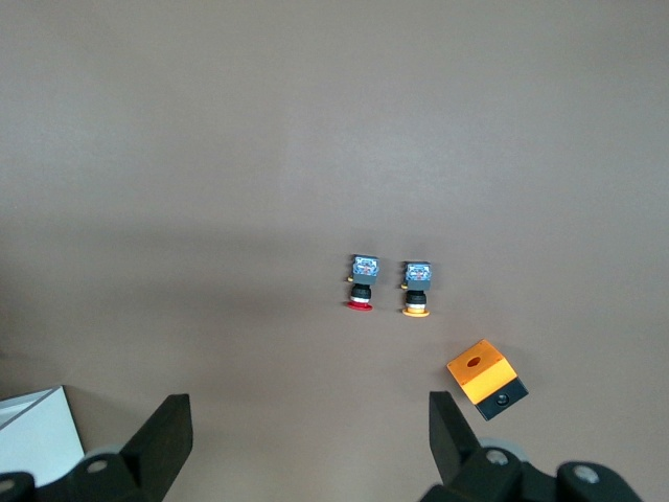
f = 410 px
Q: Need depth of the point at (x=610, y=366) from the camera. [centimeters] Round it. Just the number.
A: 63
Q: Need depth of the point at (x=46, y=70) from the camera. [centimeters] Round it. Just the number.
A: 55
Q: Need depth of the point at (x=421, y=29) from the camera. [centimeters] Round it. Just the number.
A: 55
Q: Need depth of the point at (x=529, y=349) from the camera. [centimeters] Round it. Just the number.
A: 62
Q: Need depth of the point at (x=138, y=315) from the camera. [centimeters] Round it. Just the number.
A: 60
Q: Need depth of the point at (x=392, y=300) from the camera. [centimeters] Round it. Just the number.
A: 61
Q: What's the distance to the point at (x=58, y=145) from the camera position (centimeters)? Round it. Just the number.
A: 57
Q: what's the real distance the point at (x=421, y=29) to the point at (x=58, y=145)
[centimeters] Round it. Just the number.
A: 53
